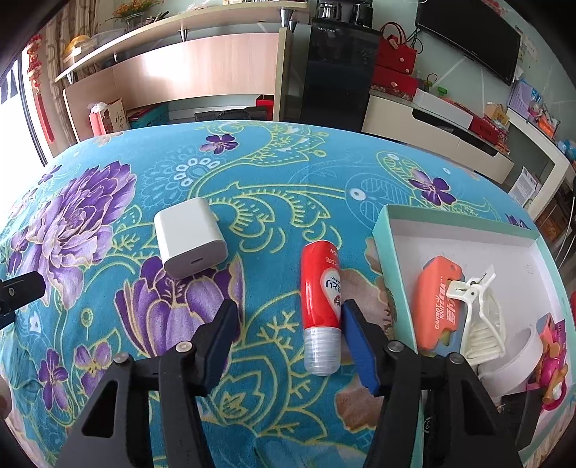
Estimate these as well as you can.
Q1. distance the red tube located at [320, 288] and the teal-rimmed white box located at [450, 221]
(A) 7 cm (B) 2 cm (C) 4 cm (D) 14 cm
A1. D

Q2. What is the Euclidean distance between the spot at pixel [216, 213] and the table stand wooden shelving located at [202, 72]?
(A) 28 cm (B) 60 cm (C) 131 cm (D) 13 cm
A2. C

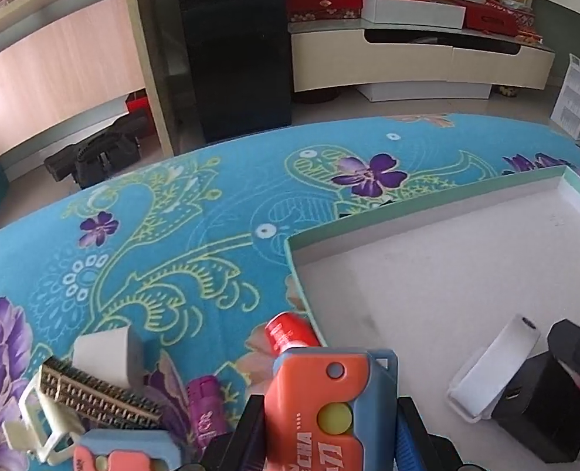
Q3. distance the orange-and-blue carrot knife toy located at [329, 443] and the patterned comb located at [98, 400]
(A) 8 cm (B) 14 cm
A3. B

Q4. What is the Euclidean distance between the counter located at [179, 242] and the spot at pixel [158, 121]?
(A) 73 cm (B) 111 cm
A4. A

